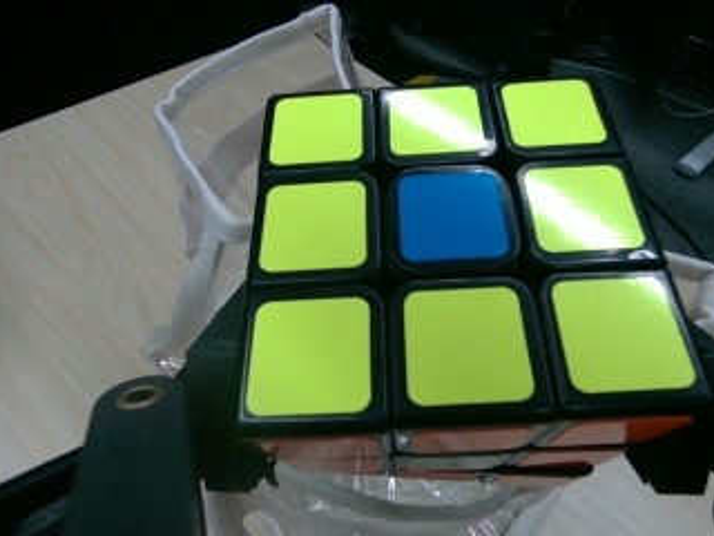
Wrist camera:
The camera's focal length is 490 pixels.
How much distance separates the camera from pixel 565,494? Around 29.2 cm.
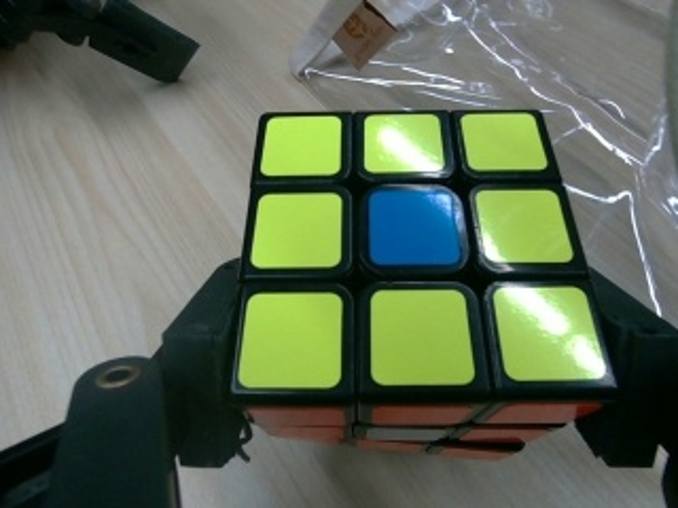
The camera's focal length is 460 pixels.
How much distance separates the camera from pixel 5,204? Around 18.8 cm.
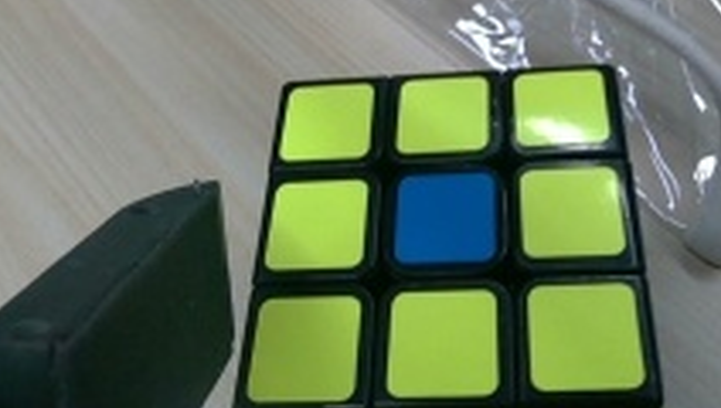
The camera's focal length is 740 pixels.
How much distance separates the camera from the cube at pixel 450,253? Around 10.4 cm.
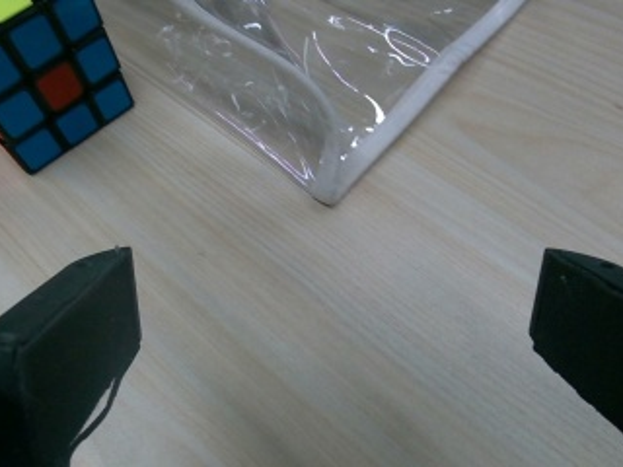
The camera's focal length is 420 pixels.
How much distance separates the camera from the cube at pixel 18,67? Around 14.3 cm.
